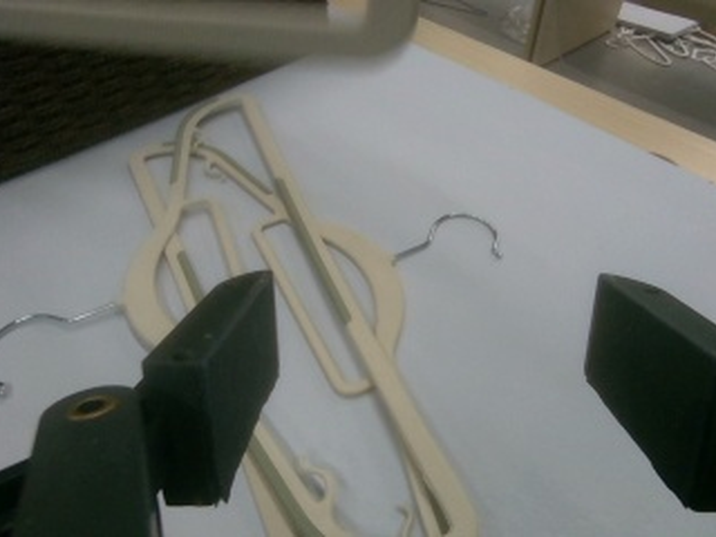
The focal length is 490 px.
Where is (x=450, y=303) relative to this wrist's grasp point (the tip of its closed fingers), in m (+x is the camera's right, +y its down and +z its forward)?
(0.042, 0.013, 0.187)

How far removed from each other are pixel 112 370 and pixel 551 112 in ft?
1.32

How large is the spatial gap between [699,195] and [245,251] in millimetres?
339

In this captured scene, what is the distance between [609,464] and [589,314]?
0.09 metres

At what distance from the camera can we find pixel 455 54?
21.54 inches

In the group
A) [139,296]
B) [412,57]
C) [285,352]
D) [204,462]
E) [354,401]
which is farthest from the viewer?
[412,57]

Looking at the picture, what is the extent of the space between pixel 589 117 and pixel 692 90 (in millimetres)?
1580

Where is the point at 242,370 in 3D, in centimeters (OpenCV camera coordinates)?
(-1.9, 1.7, 8.3)

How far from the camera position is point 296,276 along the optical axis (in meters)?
0.32

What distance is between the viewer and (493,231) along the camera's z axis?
0.34 metres

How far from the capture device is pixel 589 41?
1.90m

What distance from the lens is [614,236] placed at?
329 mm

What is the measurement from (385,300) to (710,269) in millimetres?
215

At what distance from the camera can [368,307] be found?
0.30 m

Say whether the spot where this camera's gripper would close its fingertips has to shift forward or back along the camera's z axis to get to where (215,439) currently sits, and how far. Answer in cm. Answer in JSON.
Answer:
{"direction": "back", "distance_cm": 4.0}

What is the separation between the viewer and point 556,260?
12.47 inches

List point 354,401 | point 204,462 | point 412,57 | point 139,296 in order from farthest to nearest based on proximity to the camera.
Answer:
point 412,57
point 139,296
point 354,401
point 204,462

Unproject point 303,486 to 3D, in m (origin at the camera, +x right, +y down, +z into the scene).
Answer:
(-0.025, 0.103, 0.230)

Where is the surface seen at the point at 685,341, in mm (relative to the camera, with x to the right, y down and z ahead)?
(51, 11, 72)

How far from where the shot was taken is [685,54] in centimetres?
180.1

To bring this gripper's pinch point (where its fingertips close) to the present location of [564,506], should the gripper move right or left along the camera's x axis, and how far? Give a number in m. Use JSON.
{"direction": "right", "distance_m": 0.080}

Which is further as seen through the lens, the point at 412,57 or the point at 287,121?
the point at 412,57

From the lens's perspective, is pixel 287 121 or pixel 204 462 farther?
pixel 287 121

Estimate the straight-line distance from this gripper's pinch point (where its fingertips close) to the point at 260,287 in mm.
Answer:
39

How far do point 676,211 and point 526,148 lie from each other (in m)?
0.12

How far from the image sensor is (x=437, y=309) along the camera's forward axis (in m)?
0.29

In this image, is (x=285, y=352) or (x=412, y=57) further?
(x=412, y=57)
